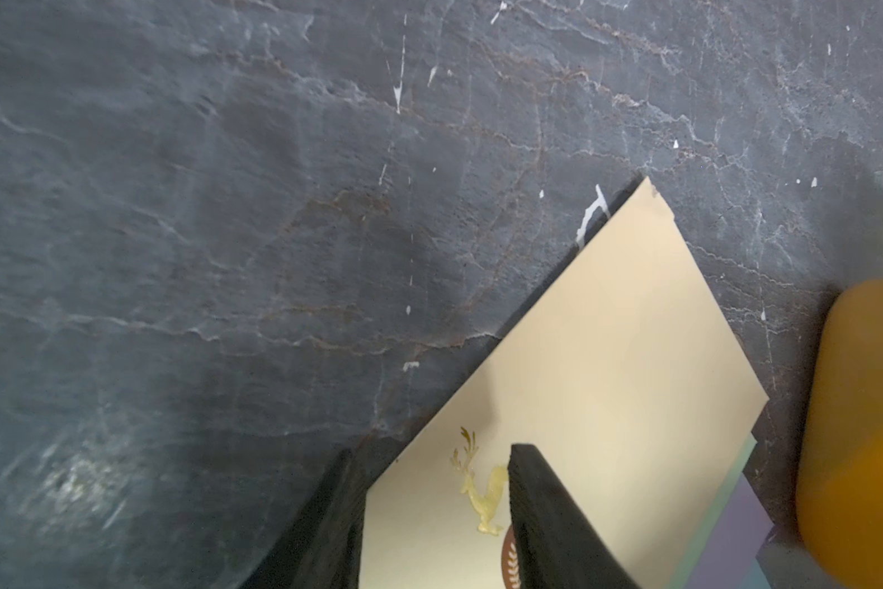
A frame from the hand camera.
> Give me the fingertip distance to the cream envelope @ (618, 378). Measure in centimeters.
7.7 centimeters away.
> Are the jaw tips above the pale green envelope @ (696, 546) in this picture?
Yes.
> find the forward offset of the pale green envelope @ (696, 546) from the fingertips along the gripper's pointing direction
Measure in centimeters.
Around 2.6 centimeters to go.
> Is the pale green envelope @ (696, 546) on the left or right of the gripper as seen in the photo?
Right, I think.
